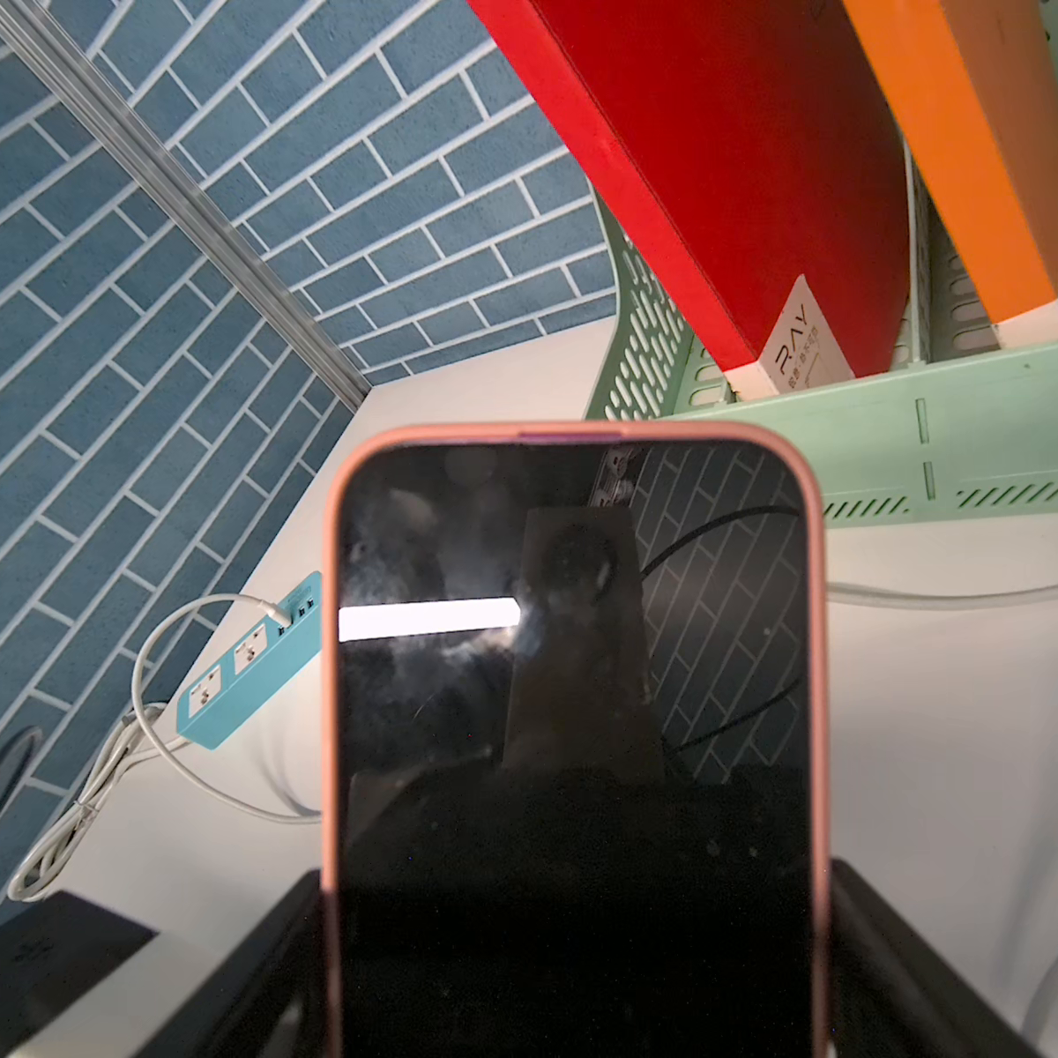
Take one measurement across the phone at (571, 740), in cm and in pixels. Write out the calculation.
True span ≈ 6.8 cm
Opposite edges: (324, 740), (826, 740)
Apparent span = 826 - 324 = 502 px
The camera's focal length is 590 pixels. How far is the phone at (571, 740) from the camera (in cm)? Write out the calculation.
Distance = focal length · true span / apparent span = 590 · 6.8 / 502 = 8.0 cm
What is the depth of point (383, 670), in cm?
8.0
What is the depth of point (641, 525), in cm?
8.0
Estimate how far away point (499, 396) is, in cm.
58.7
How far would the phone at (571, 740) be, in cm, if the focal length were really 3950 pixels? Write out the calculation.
Distance = focal length · true span / apparent span = 3950 · 6.8 / 502 = 53.5 cm
